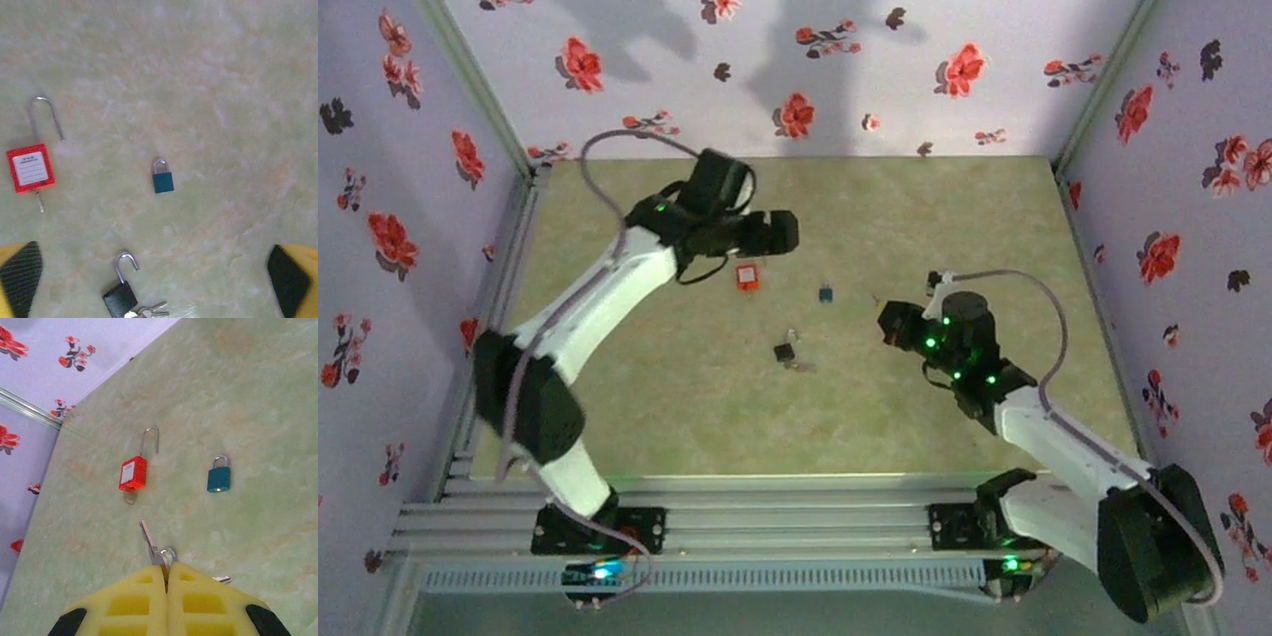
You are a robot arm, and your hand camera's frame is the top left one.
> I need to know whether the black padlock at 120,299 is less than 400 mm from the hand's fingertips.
yes
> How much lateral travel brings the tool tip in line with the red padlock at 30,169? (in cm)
12.9 cm to the left
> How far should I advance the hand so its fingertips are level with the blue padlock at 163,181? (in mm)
approximately 205 mm
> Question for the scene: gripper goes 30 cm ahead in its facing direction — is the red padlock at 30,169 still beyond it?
no
